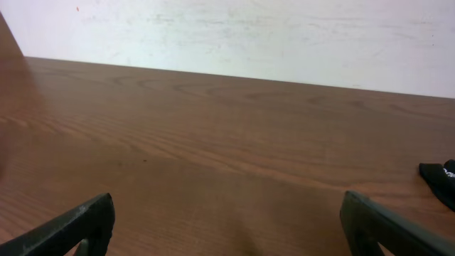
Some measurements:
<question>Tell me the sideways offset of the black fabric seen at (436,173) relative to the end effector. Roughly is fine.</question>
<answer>Best guess: 295mm to the right.</answer>
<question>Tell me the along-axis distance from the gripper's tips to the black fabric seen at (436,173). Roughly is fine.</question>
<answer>195mm in the pointing direction.</answer>
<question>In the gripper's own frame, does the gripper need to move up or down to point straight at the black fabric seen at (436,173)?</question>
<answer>The gripper should go down.</answer>
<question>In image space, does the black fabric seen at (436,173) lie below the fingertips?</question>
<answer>No.</answer>
